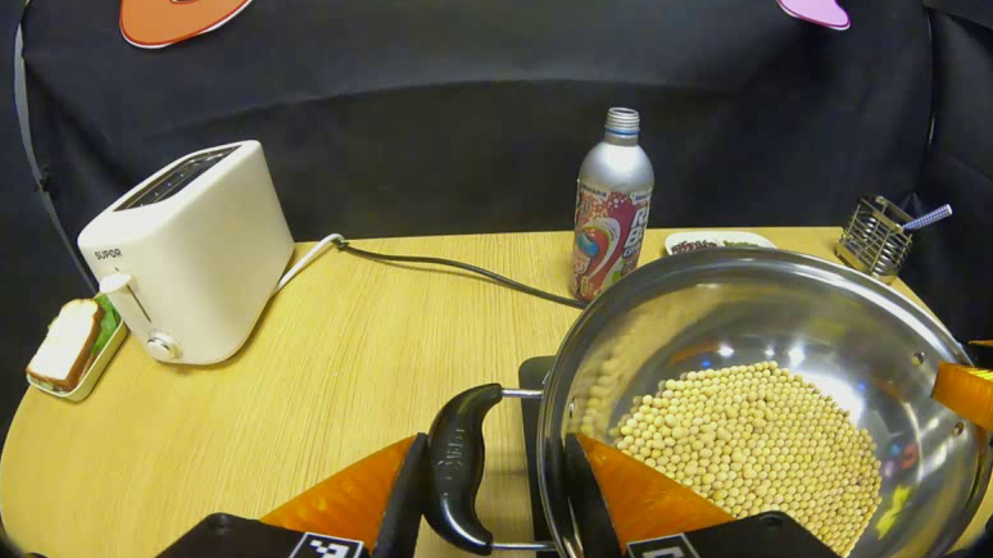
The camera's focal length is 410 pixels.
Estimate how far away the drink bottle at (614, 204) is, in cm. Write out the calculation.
True size ~ 5.8 cm
Edge pixels: (577, 201), (650, 208)
Apparent size = sqrt((650 - 577)**2 + (208 - 201)**2) = 73 px
Depth = focal length * true size / apparent size = 410 * 5.8 / 73 = 32.6 cm
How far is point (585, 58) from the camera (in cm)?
46.5
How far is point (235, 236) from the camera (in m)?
0.308
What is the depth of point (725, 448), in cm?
18.1
